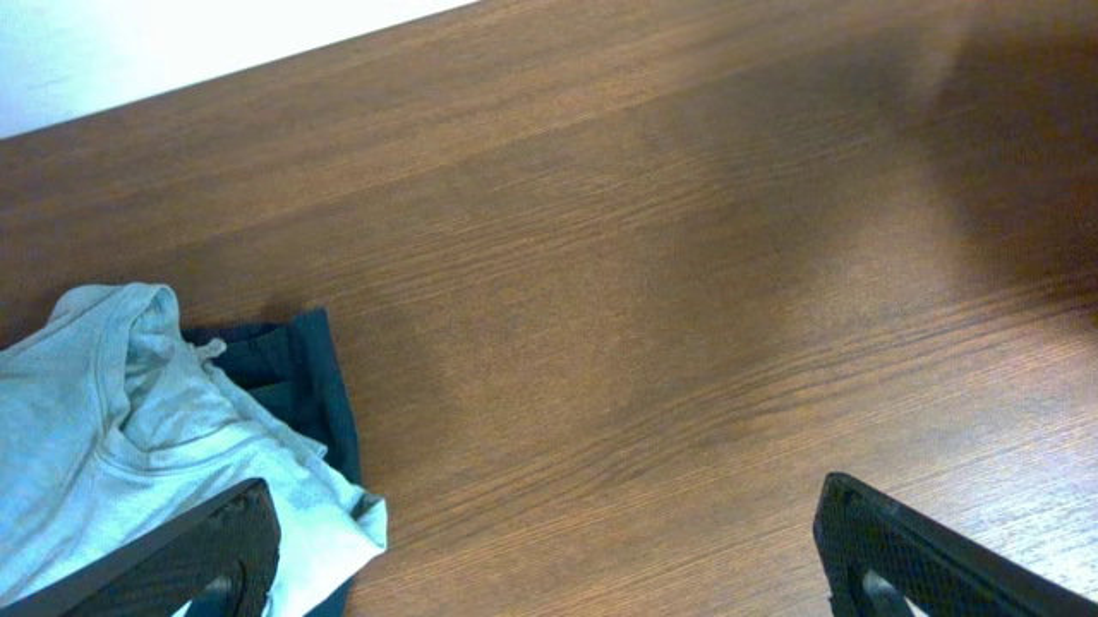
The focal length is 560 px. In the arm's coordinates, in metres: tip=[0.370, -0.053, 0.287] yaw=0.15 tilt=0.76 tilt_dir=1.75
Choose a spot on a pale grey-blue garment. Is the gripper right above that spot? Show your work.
Pale grey-blue garment: pixel (120, 429)
Going straight down, the gripper lands at: (560, 487)
Offset right in the picture ≈ -0.242 m
Offset up in the picture ≈ 0.029 m
Picture right, in the arm's axes = (cos(yaw), sin(yaw)) = (cos(0.15), sin(0.15)) = (0.989, 0.149)
Picture up, in the arm's axes = (-sin(yaw), cos(yaw)) = (-0.149, 0.989)
Move = offset right · picture right + offset up · picture up = -0.242 · (0.989, 0.149) + 0.029 · (-0.149, 0.989) = (-0.244, -0.007) m
Goal = tip + move = (0.370, -0.053) + (-0.244, -0.007) = (0.126, -0.060) m
Distance to move = √((-0.244)² + (-0.007)²) = 0.244 m
Lined up (within 0.02 m)? 0.244 ≥ 0.02, so no
